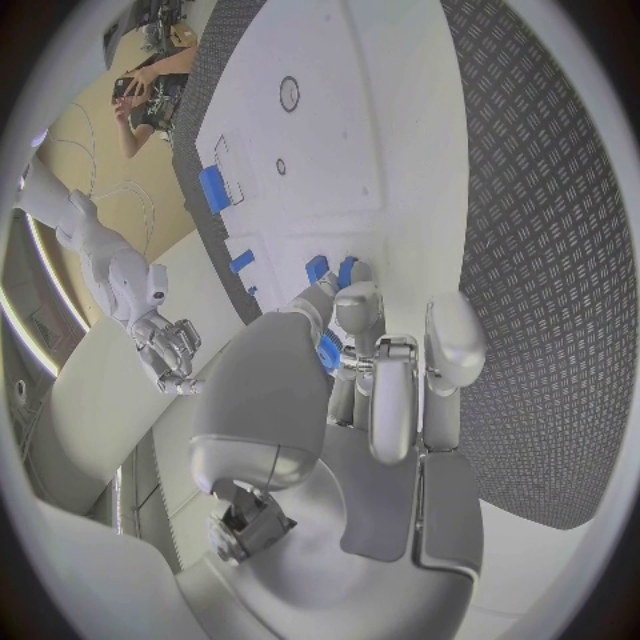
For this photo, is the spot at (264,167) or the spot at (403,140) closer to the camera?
the spot at (403,140)
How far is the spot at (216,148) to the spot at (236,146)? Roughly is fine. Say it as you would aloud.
five centimetres
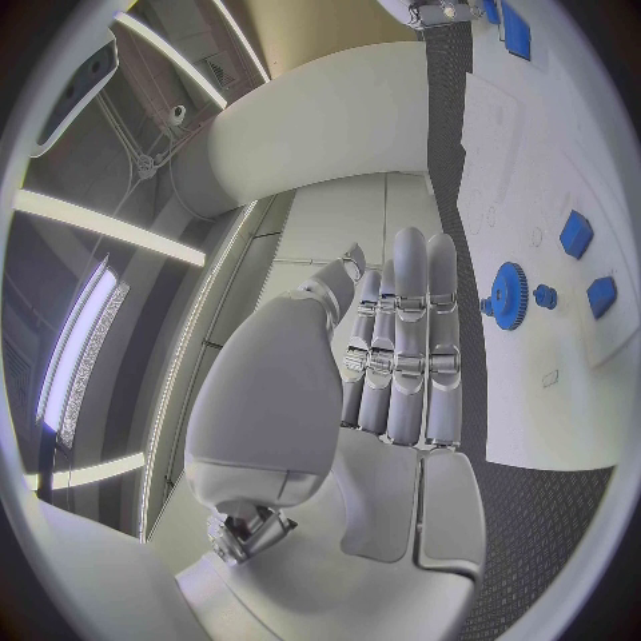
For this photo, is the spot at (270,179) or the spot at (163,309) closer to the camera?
the spot at (270,179)
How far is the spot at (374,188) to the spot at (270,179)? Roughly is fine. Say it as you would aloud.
eighty-five centimetres
